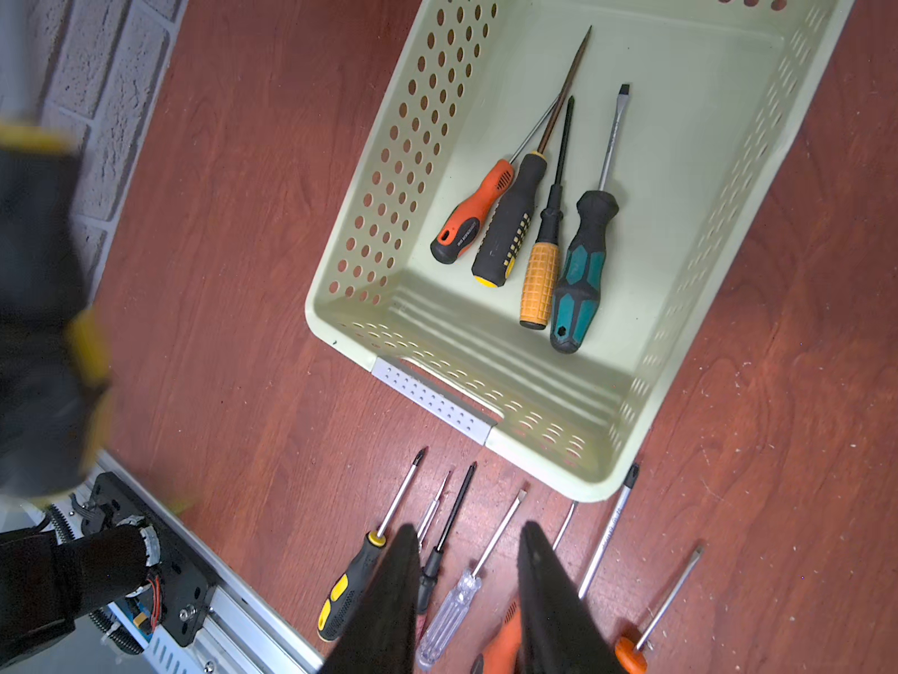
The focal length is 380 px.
<question>Please tell me if, in the camera image, the end effector must shift up or down to be aimed at the light green bin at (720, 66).
[A] up
[B] down</question>
<answer>A</answer>
<question>Along the approach direction, how far must the gripper still advance to reach the black-and-yellow screwdriver at (491, 268)?
[A] 19.4 centimetres
[B] 12.6 centimetres
[C] 29.9 centimetres</question>
<answer>A</answer>
<question>Relative to where the hand is now, is the light green bin left or right?
[A] right
[B] left</question>
<answer>A</answer>
<question>Would the tan ribbed handle remain out ahead of the end effector after it moves 40 centimetres forward?
[A] Yes
[B] No</question>
<answer>B</answer>
<question>From the wrist camera view, how far is the orange-and-black screwdriver at (458, 235) from the fingertips?
[A] 45.4 centimetres
[B] 21.8 centimetres</question>
<answer>B</answer>
<question>Distance the end effector must still advance to draw level with the light green bin?
[A] 38.6 centimetres
[B] 23.0 centimetres</question>
<answer>B</answer>
